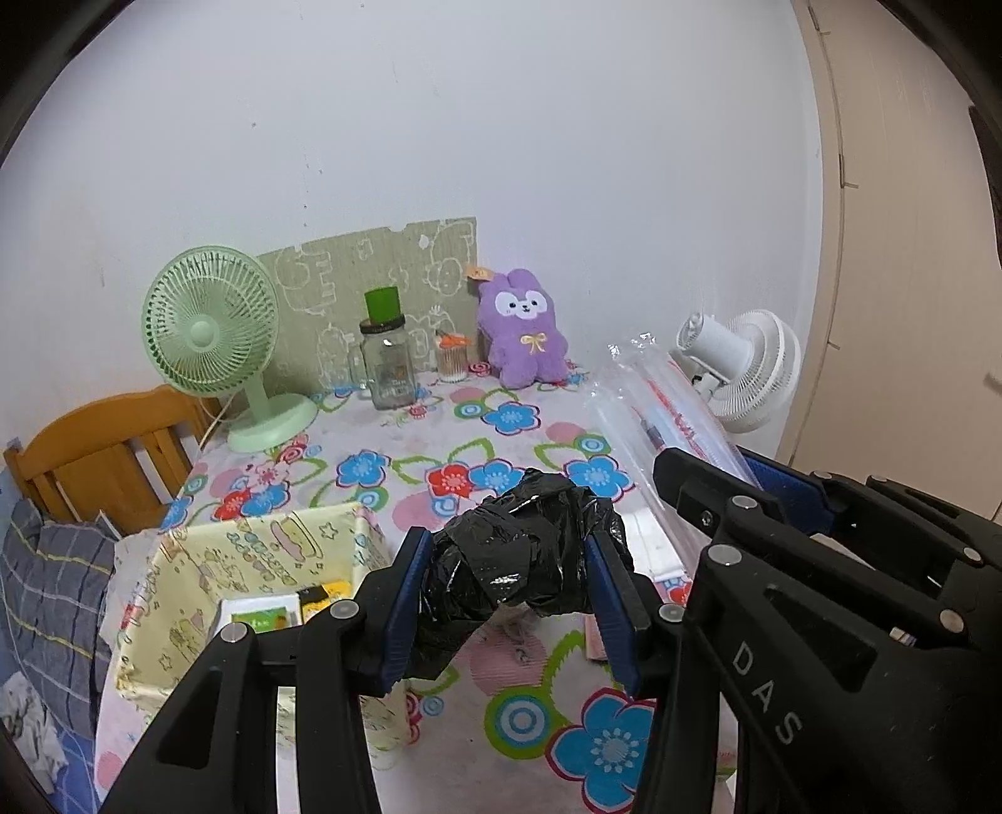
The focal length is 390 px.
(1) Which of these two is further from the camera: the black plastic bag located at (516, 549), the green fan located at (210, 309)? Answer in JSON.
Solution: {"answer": "green fan"}
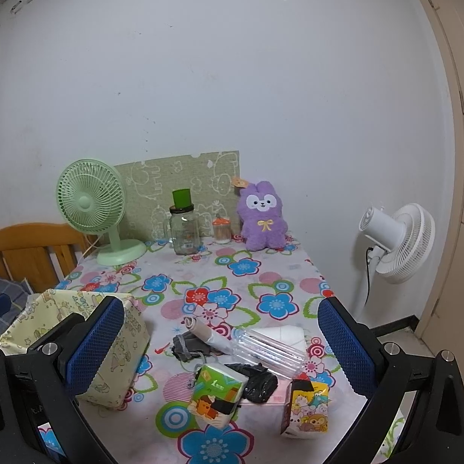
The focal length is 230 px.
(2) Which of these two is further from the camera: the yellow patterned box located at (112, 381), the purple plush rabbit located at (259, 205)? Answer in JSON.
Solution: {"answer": "purple plush rabbit"}
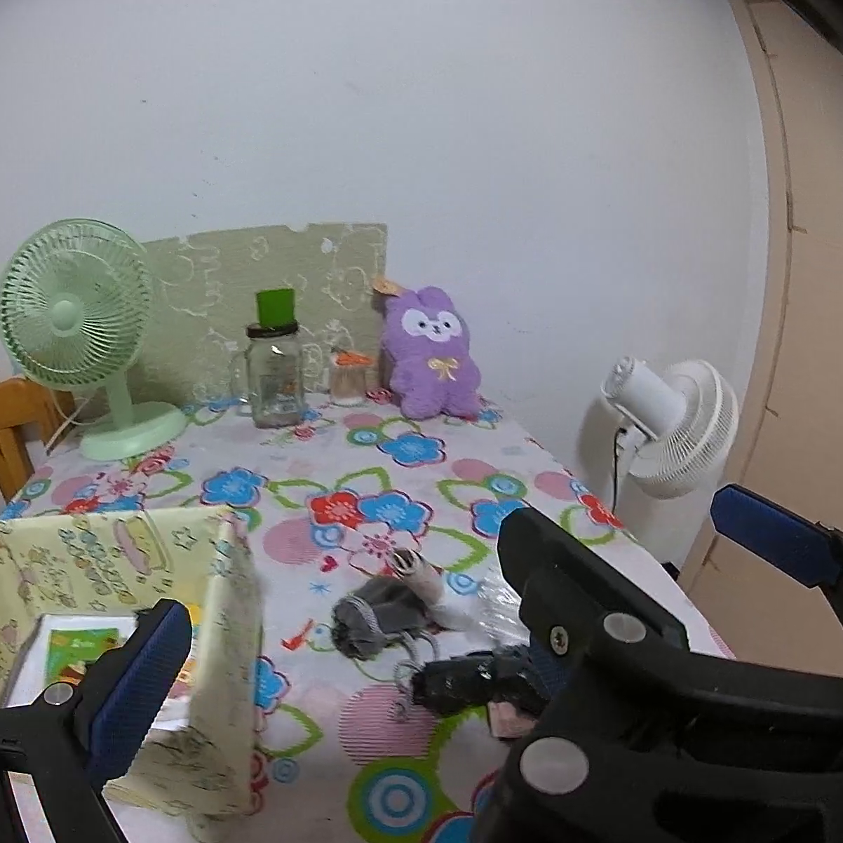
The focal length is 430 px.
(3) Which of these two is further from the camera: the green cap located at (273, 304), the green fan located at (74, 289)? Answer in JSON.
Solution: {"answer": "green cap"}
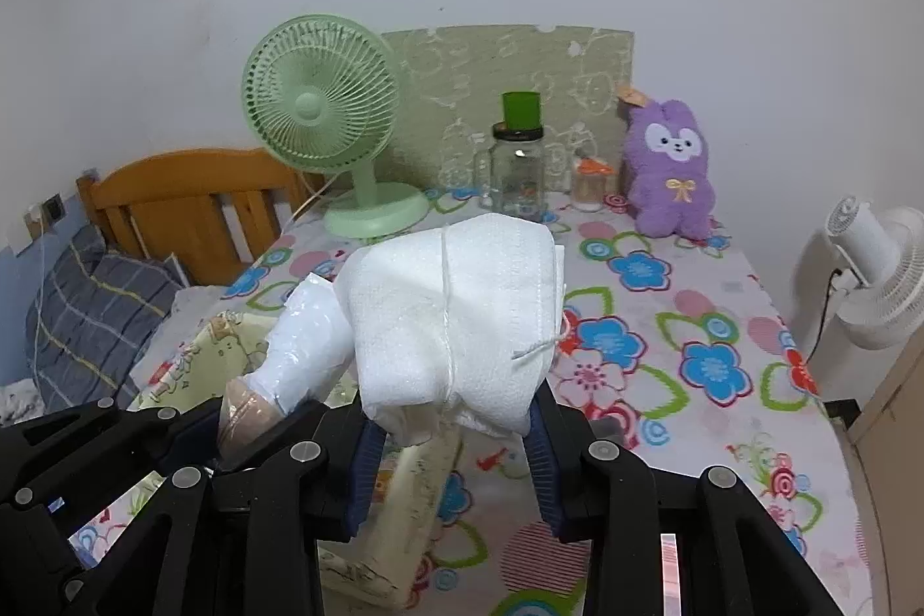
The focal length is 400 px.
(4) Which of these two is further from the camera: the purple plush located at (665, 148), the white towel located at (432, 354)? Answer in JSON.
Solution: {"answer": "purple plush"}
